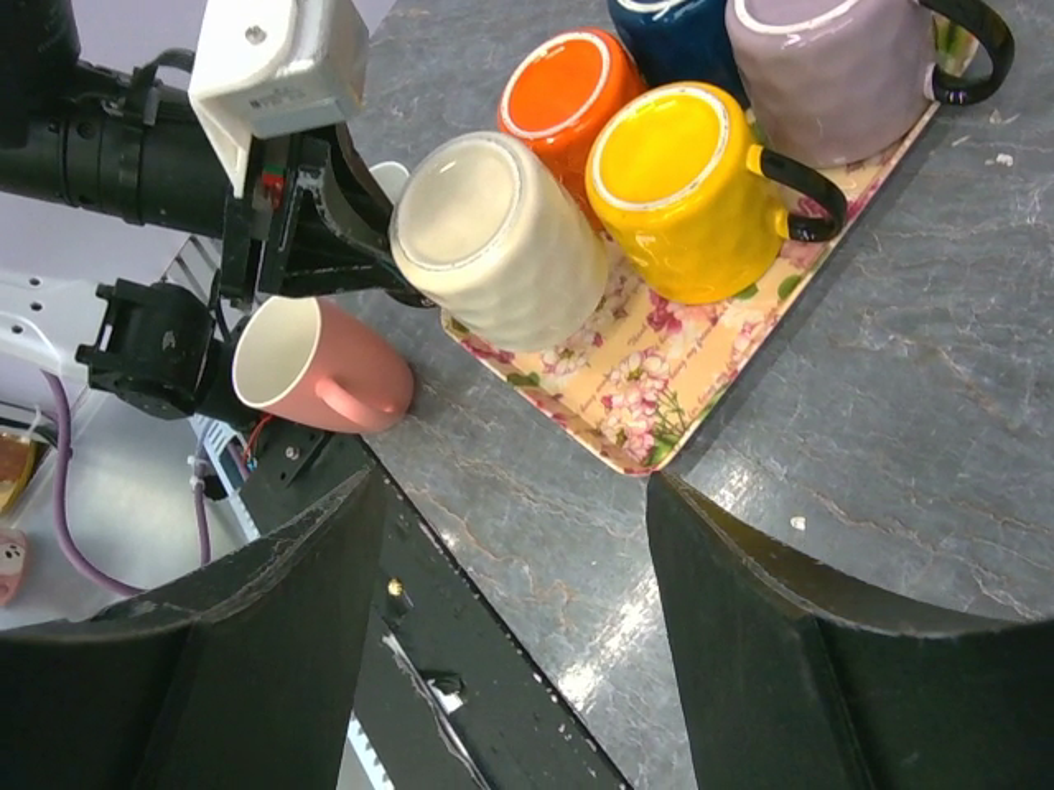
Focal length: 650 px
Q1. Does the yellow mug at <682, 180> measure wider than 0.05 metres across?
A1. yep

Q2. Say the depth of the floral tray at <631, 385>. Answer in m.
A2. 0.374 metres

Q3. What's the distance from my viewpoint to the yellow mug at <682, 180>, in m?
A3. 0.296 metres

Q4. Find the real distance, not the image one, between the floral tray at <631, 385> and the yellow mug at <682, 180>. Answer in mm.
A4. 122 millimetres

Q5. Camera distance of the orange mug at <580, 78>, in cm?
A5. 35.2 centimetres

